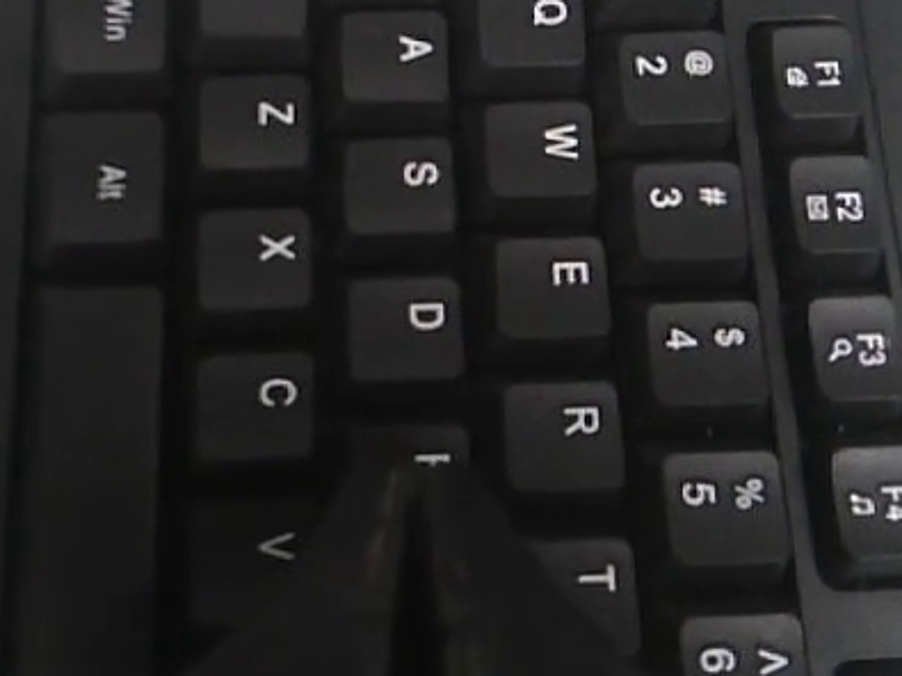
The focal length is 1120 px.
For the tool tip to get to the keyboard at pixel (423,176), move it 0.2 centimetres to the right, 3.6 centimetres up and 4.5 centimetres forward.
